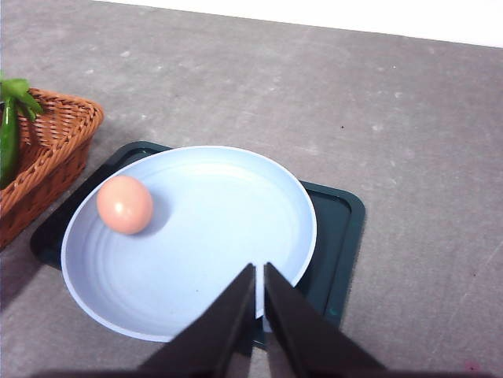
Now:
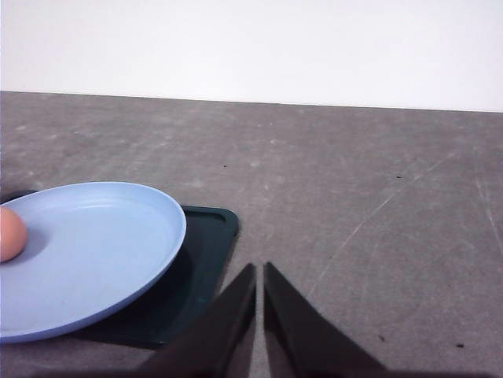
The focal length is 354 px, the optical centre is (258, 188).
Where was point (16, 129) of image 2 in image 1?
[121, 55]
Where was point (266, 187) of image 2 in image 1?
[393, 164]
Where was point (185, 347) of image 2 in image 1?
on the gripper
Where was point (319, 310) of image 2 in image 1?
[461, 344]
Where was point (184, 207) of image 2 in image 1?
[303, 184]
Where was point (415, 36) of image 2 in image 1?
out of view
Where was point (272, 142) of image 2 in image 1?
[397, 95]
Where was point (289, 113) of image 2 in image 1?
[417, 51]
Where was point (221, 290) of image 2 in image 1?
[349, 297]
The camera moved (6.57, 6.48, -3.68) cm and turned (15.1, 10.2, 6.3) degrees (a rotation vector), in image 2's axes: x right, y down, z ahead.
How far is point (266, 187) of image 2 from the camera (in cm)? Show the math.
In image 1: (393, 164)
Lens distortion: small
Without the rotation = (393, 164) rotated by (-15.1, -10.2, -6.3) degrees = (327, 246)
Parallax in x = 327 - 266 = 61 px
Pixels from centre = 327 - 258 = 69 px
Depth = (focal length · move right - pixels from centre · move ahead) / parallax = (354 · 6.57 - 69 · (-3.68)) / 61 = (2325.78 - (-253.92)) / 61 = 2579.7 / 61 = 42.3 cm
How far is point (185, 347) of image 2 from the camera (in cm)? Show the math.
In image 1: it moves with the camera, so can't triangulate
Estimated depth ≈ 7.2 cm
